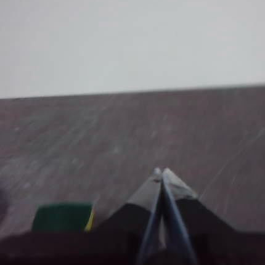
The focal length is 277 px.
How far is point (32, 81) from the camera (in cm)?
83.7
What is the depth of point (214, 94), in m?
0.726
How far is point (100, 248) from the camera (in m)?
0.054
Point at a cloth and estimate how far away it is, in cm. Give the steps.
Pixel: (61, 216)
Edges: (34, 218), (94, 216)
Size in pixels = sqrt((94 - 34)**2 + (218 - 216)**2) = 60 px
Real size ~ 6.9 cm
Depth = focal length * real size / size in pixels = 277 * 6.9 / 60 = 31.9 cm
